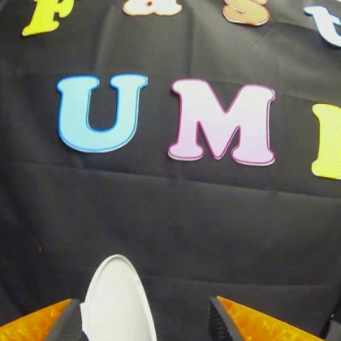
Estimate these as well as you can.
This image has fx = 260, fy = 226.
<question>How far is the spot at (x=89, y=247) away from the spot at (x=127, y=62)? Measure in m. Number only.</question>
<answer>0.813</answer>
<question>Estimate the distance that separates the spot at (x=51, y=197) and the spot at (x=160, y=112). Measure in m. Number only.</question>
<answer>0.543</answer>
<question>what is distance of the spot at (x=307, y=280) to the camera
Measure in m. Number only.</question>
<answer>0.855</answer>
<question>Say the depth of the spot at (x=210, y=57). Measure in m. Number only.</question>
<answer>0.886</answer>
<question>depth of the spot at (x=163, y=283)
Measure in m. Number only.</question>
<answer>0.897</answer>
